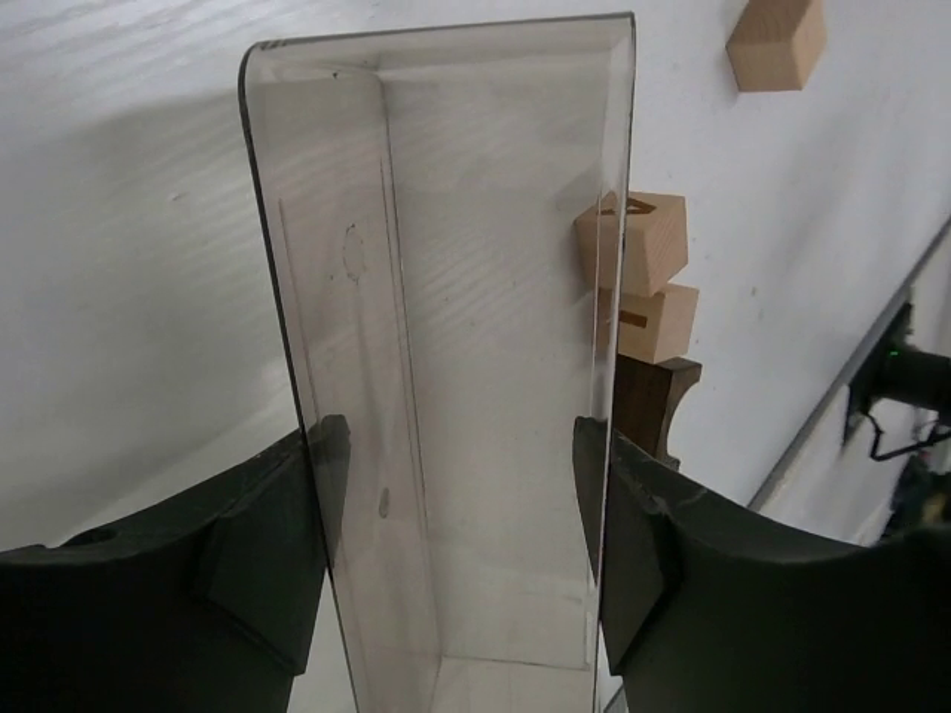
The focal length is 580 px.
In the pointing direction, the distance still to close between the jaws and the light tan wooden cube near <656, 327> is 80mm.
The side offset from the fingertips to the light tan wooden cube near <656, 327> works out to 78mm to the right.
